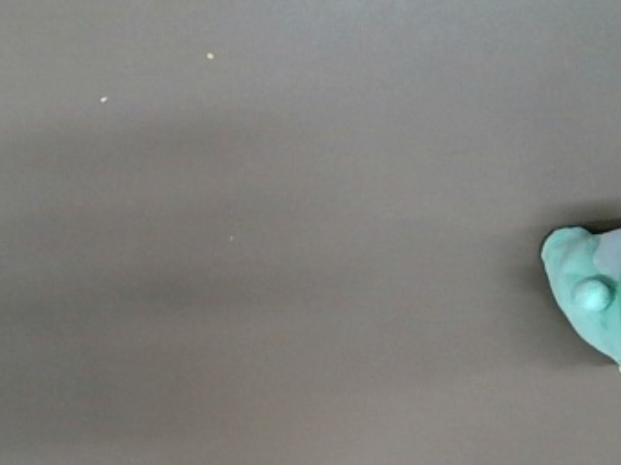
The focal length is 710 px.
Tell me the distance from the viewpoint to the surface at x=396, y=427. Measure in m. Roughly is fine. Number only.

0.60

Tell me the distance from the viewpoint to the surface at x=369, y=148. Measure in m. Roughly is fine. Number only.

0.54

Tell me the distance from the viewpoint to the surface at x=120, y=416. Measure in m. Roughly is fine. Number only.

0.59

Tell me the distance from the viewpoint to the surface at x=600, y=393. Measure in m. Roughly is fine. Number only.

0.59

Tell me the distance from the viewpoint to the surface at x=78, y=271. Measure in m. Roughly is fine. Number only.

0.55

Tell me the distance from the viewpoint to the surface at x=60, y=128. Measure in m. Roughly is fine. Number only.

0.53

